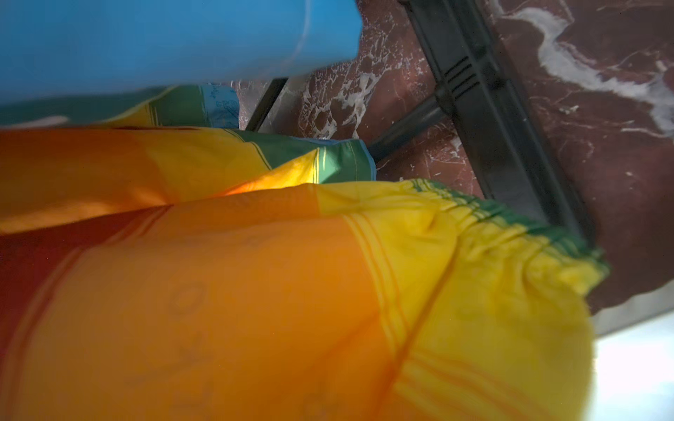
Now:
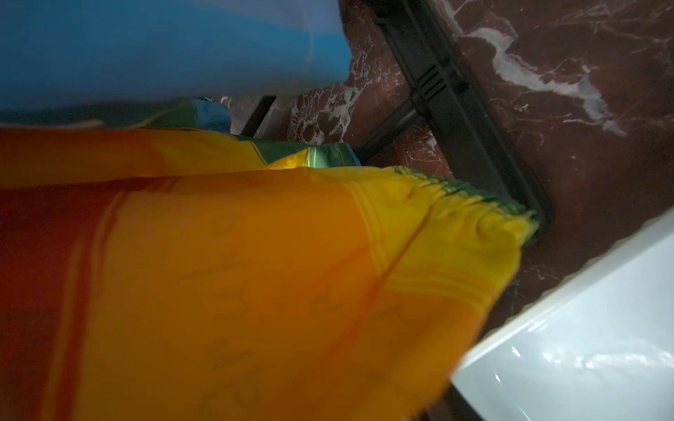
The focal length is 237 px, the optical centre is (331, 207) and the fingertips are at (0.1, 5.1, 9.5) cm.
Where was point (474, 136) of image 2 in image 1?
[507, 143]
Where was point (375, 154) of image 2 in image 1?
[392, 151]
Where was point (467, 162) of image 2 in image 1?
[498, 173]
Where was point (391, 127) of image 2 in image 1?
[411, 124]
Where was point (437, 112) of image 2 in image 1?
[466, 113]
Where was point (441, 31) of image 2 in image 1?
[476, 12]
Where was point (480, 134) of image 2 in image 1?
[515, 141]
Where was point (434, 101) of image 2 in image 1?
[463, 99]
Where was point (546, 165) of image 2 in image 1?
[592, 181]
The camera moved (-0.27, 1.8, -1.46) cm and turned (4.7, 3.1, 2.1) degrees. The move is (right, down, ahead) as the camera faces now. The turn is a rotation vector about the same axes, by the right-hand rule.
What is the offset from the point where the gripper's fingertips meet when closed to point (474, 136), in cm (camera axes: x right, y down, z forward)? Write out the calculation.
In image 1: (507, 143)
Lens distortion: small
With the camera's turn undone = (507, 143) rotated by (-4.7, -3.1, -2.1) degrees = (483, 160)
Shift in y = 160 - 136 = 24 px
Pixels from centre = 160 - 207 = -47 px
Depth = (focal length * move down - pixels from centre * move ahead) / shift = (237 * 1.8 - (-47) * (-1.46)) / 24 = (426.6 - 68.62) / 24 = 357.98 / 24 = 14.9 cm
Right of the camera ~ 9.0 cm
Down from the camera ~ -4.2 cm
From the fingertips = (right, down, depth) - fingertips = (9.0, -4.2, 14.9) - (0.1, 5.1, 9.5) = (8.9, -9.3, 5.4) cm
Would closing now pinch that exact spot? no
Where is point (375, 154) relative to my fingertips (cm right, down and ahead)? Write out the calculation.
In image 1: (392, 151)
Lens distortion: small
With the camera's turn undone = (392, 151) rotated by (-4.7, -3.1, -2.1) degrees = (376, 170)
Shift in y = 170 - 154 = 16 px
Pixels from centre = 170 - 207 = -37 px
Depth = (focal length * move down - pixels from centre * move ahead) / shift = (237 * 1.8 - (-37) * (-1.46)) / 16 = (426.6 - 54.02) / 16 = 372.58 / 16 = 23.3 cm
Right of the camera ~ 4.4 cm
Down from the camera ~ -4.9 cm
From the fingertips = (right, down, depth) - fingertips = (4.4, -4.9, 23.3) - (0.1, 5.1, 9.5) = (4.3, -10.0, 13.8) cm
Would closing now pinch that exact spot? no
